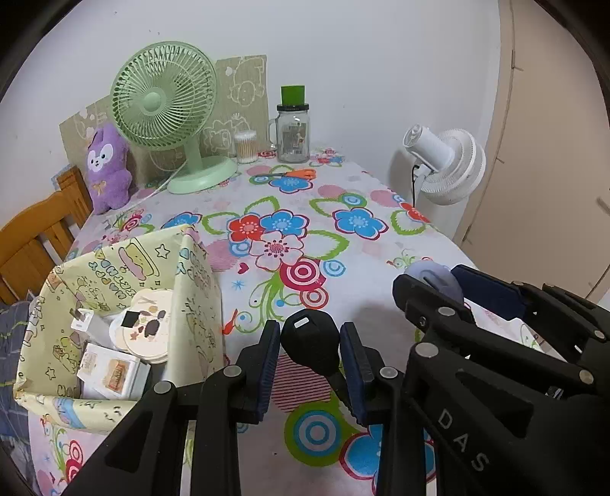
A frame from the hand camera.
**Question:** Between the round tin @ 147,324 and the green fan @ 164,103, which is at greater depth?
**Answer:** The green fan.

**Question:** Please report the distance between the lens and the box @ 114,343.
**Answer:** 159 millimetres.

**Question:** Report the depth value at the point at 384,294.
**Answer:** 247 millimetres.

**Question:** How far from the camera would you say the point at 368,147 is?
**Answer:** 698 millimetres.

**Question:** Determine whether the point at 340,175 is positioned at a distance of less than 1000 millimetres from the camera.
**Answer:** Yes.

